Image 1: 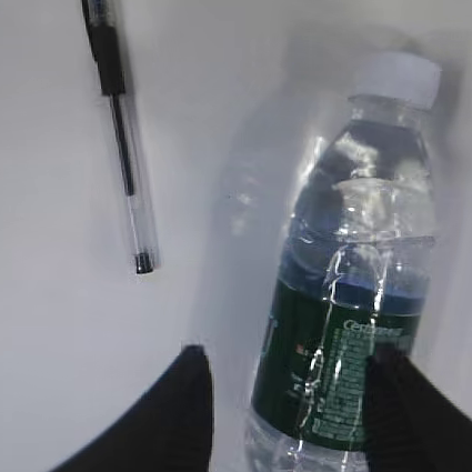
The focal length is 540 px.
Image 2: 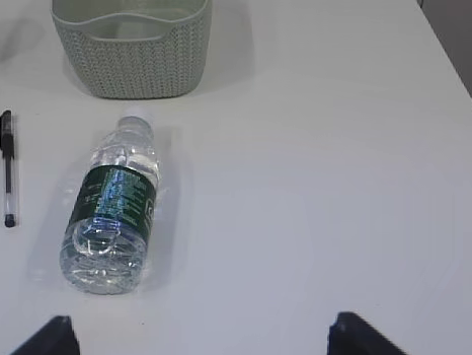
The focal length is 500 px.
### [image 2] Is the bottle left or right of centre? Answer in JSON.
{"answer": "left"}

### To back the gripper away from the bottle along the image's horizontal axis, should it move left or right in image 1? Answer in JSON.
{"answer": "left"}

